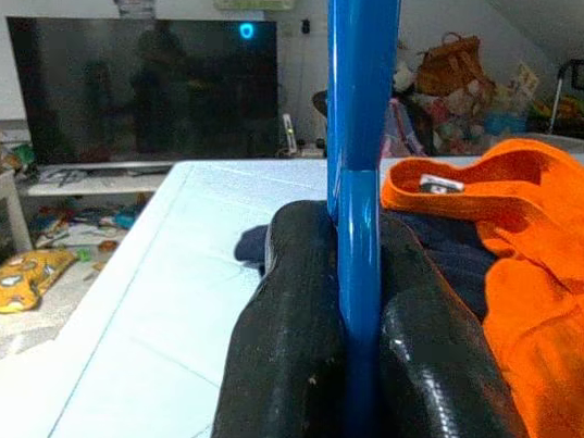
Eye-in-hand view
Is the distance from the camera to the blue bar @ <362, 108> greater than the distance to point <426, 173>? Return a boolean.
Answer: False
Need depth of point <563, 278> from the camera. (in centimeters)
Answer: 23 cm
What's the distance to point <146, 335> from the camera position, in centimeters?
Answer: 31 cm
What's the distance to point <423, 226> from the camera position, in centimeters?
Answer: 32 cm
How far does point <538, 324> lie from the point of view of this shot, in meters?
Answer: 0.21 m
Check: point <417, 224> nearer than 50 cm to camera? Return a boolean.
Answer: True
